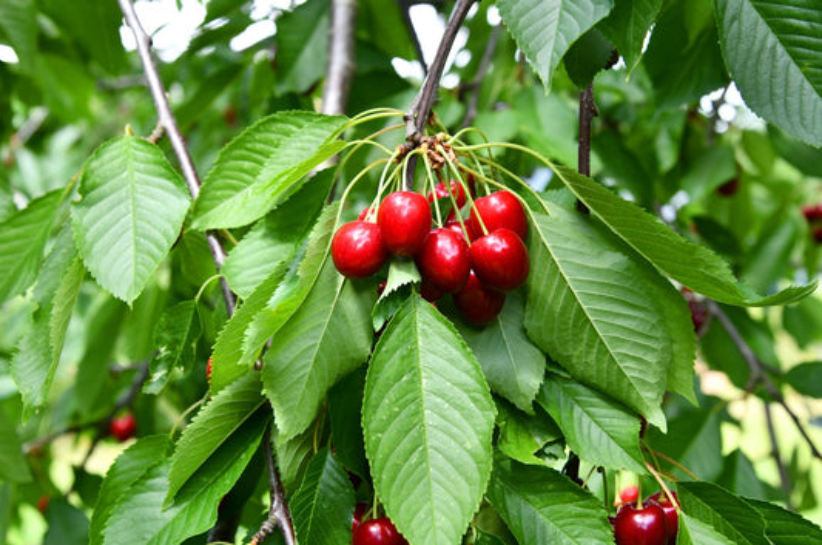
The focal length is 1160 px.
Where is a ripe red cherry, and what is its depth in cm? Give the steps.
Pixel: (444, 260)
Edge pixels: (438, 229), (449, 292)
Span in pixels = sqrt((449 - 438)^2 + (292 - 229)^2) = 64 px
Actual span: about 2.2 cm
Distance from the camera = focal length * actual span / span in pixels = 1160 * 2.2 / 64 = 39.9 cm
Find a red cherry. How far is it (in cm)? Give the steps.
Pixel: (404, 223)
Edge pixels: (403, 255), (406, 192)
Span in pixels = sqrt((406 - 403)^2 + (255 - 192)^2) = 63 px
Actual span: about 2.1 cm
Distance from the camera = focal length * actual span / span in pixels = 1160 * 2.1 / 63 = 38.7 cm
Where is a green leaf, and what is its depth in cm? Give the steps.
Pixel: (670, 247)
Edge pixels: (552, 167), (787, 303)
Span in pixels = sqrt((787 - 552)^2 + (303 - 167)^2) = 272 px
Actual span: about 9.5 cm
Distance from the camera = focal length * actual span / span in pixels = 1160 * 9.5 / 272 = 40.5 cm
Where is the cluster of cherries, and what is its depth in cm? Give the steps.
Pixel: (443, 247)
Edge pixels: (336, 232), (529, 258)
Span in pixels = sqrt((529 - 336)^2 + (258 - 232)^2) = 195 px
Actual span: about 6.7 cm
Distance from the camera = focal length * actual span / span in pixels = 1160 * 6.7 / 195 = 39.9 cm
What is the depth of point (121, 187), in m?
0.476
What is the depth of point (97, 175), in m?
0.479
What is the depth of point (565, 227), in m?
0.426
